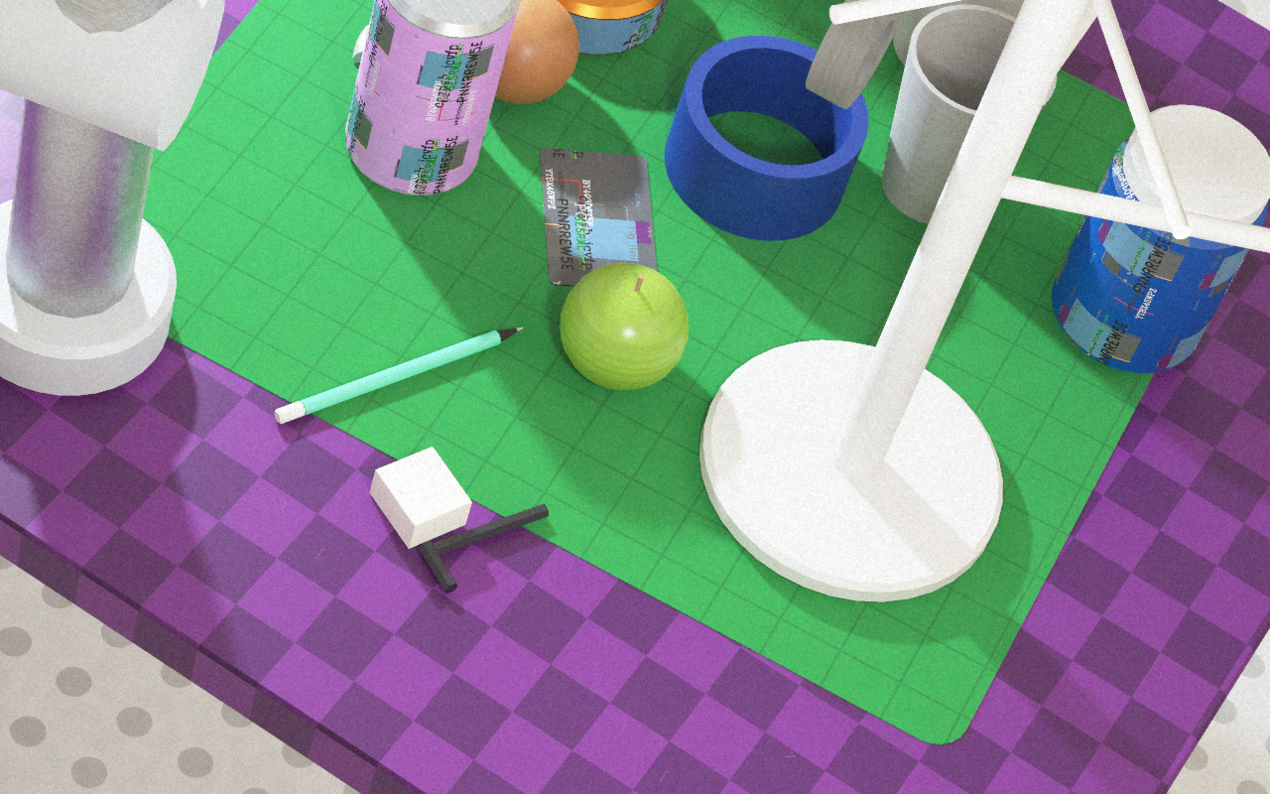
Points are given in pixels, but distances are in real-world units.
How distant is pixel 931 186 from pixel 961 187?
260mm

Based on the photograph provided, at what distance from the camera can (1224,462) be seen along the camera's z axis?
5.814ft

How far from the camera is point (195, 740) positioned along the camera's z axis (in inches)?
103.28

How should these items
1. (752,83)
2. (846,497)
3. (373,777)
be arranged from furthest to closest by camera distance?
(752,83) > (846,497) > (373,777)

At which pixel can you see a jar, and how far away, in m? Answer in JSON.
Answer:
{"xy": [1154, 274], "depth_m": 1.729}

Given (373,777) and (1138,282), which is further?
(1138,282)

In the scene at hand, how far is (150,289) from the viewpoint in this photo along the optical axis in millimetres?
1653

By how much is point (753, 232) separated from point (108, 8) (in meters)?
0.418

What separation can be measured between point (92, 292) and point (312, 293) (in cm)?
12.8

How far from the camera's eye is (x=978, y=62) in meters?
1.810

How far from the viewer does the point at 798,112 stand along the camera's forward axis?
1836 millimetres

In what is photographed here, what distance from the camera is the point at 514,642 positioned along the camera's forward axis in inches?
63.83

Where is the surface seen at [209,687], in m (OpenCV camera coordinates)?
(-0.187, 0.127, 1.601)

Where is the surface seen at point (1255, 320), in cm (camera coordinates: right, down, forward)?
(31.2, -3.9, 183.3)

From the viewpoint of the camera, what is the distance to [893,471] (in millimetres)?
1706

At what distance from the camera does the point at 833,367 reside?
5.698ft

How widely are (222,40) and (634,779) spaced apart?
0.450m
